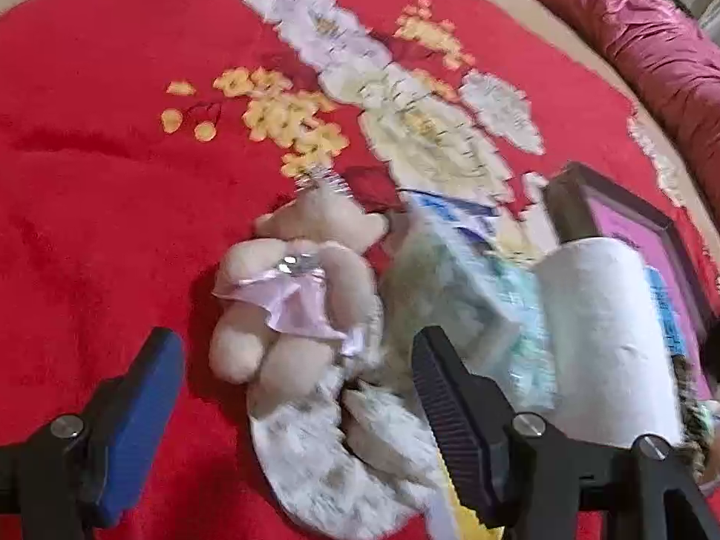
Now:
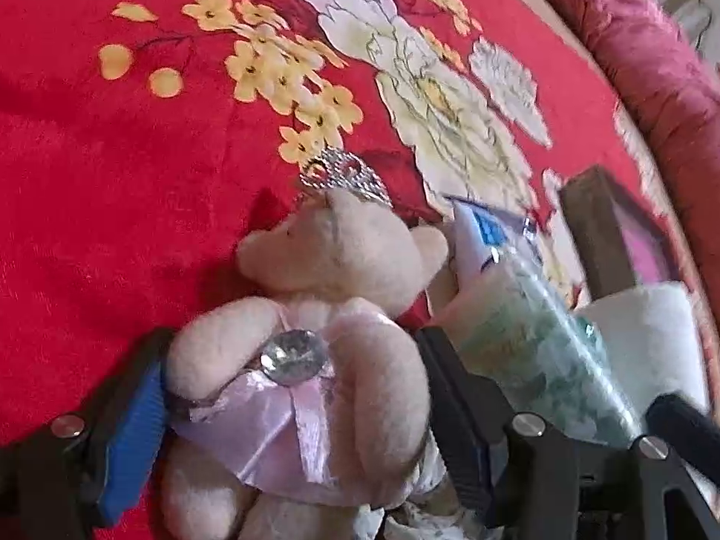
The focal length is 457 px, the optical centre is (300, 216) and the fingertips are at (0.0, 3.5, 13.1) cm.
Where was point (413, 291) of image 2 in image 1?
[370, 241]
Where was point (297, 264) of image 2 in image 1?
[294, 223]
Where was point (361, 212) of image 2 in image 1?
[334, 199]
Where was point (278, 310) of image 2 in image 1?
[284, 245]
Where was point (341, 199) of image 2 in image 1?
[320, 191]
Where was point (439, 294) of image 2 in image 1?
[390, 247]
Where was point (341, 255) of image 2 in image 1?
[322, 220]
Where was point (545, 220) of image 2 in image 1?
[520, 211]
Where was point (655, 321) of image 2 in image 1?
[585, 265]
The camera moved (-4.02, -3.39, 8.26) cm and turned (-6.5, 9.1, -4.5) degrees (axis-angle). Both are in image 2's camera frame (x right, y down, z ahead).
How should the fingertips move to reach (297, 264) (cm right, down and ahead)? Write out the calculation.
In image 1: (294, 223)
Lens distortion: small
Corrected for the turn = (294, 223) rotated by (6.5, -9.1, 4.5) degrees = (222, 167)
Shift in y = 167 - 264 = -97 px
Pixels from centre = 167 - 216 = -49 px
Depth = (focal length · move down - pixels from centre · move ahead) / shift = (457 · (-3.39) - (-49) · 8.26) / (-97) = (-1549.23 - (-404.74)) / (-97) = -1144.49 / (-97) = 11.8 cm
Right of the camera = (x - centre x) · depth / focal length = (297 - 300) · 11.8 / 457 = -0.1 cm
Down from the camera = (y - centre y) · depth / focal length = (264 - 216) · 11.8 / 457 = 1.2 cm
Offset = (right, down, depth) - fingertips = (-0.1, 1.2, 11.8) - (0.0, 3.5, 13.1) = (-0.1, -2.3, -1.3) cm
Is that point where the fingertips would close? no
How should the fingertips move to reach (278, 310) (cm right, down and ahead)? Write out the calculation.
In image 1: (284, 245)
Lens distortion: small
Corrected for the turn = (284, 245) rotated by (6.5, -9.1, 4.5) degrees = (210, 189)
Shift in y = 189 - 310 = -121 px
Pixels from centre = 189 - 216 = -27 px
Depth = (focal length · move down - pixels from centre · move ahead) / shift = (457 · (-3.39) - (-27) · 8.26) / (-121) = (-1549.23 - (-223.02)) / (-121) = -1326.21 / (-121) = 11.0 cm
Right of the camera = (x - centre x) · depth / focal length = (278 - 300) · 11.0 / 457 = -0.5 cm
Down from the camera = (y - centre y) · depth / focal length = (310 - 216) · 11.0 / 457 = 2.3 cm
Offset = (right, down, depth) - fingertips = (-0.5, 2.3, 11.0) - (0.0, 3.5, 13.1) = (-0.5, -1.2, -2.1) cm
Is that point where the fingertips would close? maybe
